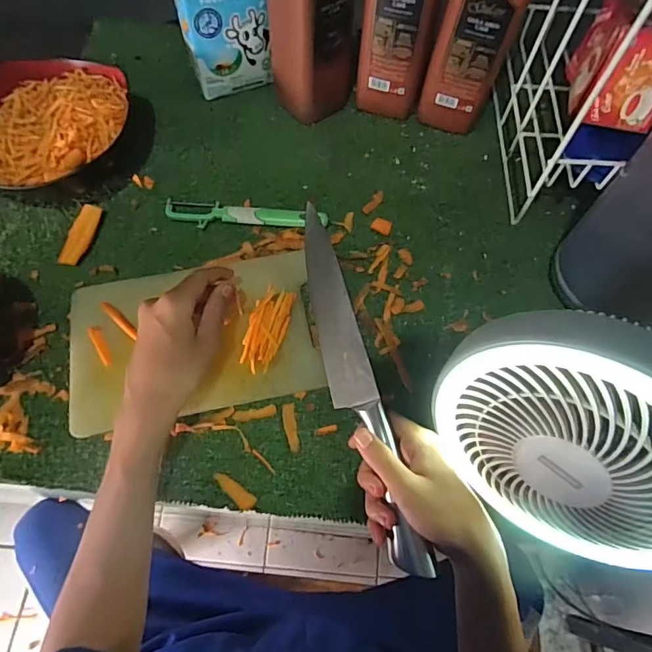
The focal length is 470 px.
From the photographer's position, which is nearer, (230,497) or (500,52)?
(230,497)

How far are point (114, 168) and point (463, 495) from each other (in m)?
0.493

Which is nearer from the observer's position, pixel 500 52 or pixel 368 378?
pixel 368 378

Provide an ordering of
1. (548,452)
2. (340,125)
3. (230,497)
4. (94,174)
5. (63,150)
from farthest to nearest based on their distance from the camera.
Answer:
1. (340,125)
2. (94,174)
3. (63,150)
4. (230,497)
5. (548,452)

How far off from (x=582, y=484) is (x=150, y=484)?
29.7 cm

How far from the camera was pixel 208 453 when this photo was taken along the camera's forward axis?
404 mm

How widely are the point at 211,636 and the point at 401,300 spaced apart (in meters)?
0.434

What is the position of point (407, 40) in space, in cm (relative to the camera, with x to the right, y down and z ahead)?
(8.6, -30.1, 49.6)

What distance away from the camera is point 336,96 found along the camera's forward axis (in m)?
0.575

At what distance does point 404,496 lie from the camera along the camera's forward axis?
33.6 cm

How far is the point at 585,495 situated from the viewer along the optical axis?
30.2cm

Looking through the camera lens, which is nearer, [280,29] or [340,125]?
[280,29]

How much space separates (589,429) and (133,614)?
1.105 ft

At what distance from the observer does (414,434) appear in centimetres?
36.6

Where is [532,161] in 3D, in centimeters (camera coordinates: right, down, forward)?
(22.2, -17.8, 50.7)

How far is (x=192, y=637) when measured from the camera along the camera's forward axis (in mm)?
528

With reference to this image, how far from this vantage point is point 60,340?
448 millimetres

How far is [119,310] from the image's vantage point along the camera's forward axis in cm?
44.5

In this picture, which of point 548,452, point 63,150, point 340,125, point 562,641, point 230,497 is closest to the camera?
point 548,452

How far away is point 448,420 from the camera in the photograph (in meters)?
0.362

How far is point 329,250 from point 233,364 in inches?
5.30

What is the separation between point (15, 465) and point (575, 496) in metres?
0.433

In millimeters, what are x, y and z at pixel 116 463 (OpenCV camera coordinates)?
(-152, 100, 343)
